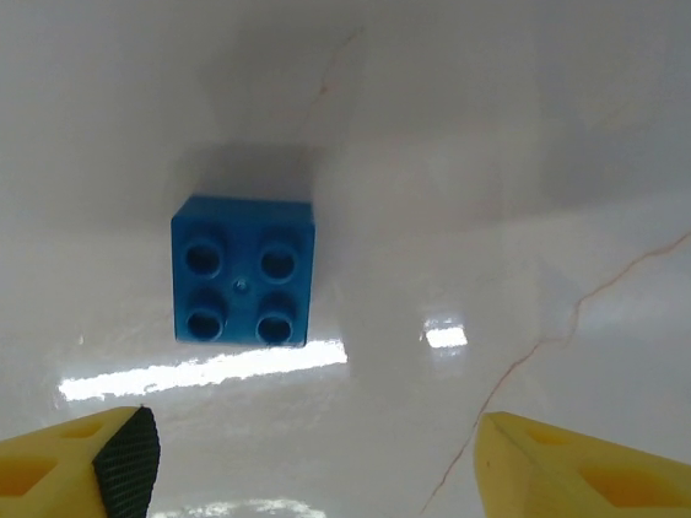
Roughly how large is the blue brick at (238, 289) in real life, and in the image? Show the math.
True size ≈ 3.4 cm
Endpoints: (236, 342), (244, 200)
Size in the image = √((244 − 236)² + (342 − 200)²) = 142 px
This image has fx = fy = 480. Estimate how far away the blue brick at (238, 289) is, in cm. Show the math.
Distance from the camera = focal length × true size ÷ size in the image = 480 × 3.4 ÷ 142 = 11.5 cm
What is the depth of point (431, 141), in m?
0.12
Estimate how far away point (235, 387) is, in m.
0.14
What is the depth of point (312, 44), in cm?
10.9
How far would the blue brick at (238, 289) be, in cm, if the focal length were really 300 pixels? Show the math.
Distance from the camera = focal length × true size ÷ size in the image = 300 × 3.4 ÷ 142 = 7.2 cm
